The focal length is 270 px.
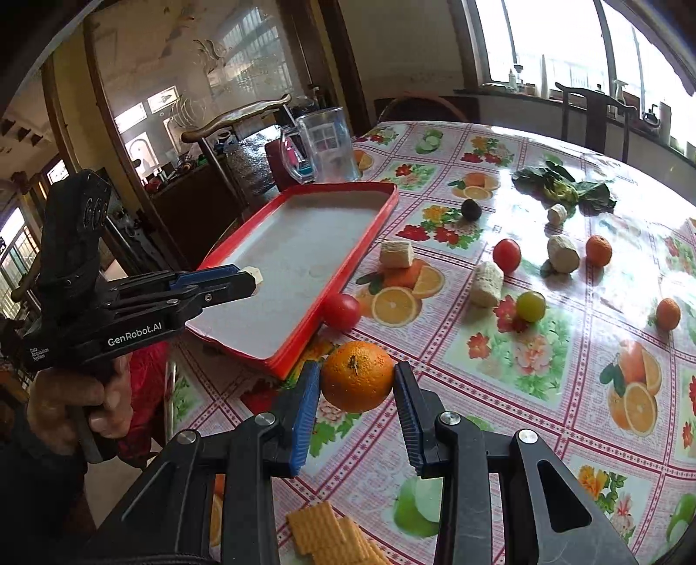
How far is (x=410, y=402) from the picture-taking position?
0.287 ft

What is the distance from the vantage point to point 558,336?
174mm

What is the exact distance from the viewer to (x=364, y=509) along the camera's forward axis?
12.9 cm

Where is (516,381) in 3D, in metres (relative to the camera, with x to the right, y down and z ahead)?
(0.117, 0.060, 0.162)

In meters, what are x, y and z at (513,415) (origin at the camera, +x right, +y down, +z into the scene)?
(0.109, 0.079, 0.147)

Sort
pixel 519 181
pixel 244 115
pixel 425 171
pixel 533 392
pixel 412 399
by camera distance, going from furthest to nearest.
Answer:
pixel 244 115 → pixel 425 171 → pixel 519 181 → pixel 533 392 → pixel 412 399

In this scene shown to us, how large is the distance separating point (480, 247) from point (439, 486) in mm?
239

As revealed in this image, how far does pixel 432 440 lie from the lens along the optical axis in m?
0.07

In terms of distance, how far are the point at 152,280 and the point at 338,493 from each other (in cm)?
20.4

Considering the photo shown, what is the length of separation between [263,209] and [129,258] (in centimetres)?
60.1

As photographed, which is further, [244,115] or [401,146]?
[244,115]

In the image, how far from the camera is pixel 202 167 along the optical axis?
0.97 m

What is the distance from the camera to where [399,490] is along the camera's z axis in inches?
5.27

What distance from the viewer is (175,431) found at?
18.8 cm

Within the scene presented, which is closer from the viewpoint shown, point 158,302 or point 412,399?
point 412,399

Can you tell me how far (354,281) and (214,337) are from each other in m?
0.16

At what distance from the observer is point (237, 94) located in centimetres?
114.4

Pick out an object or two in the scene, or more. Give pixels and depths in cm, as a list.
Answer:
- table [479, 369]: 17.7 cm
- orange [358, 376]: 11.0 cm
